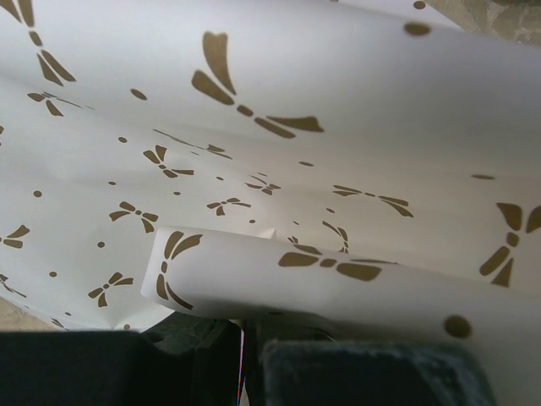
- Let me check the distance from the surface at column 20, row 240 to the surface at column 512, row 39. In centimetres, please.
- I get 30.7 centimetres.
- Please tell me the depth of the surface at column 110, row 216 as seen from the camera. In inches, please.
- Close to 7.6 inches.
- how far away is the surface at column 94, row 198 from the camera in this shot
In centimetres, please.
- Close to 19.0 centimetres.
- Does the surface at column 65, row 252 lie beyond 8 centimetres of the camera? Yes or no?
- Yes
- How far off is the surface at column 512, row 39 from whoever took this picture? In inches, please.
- Looks like 8.5 inches.
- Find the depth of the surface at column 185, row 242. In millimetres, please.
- It's about 90 millimetres away.
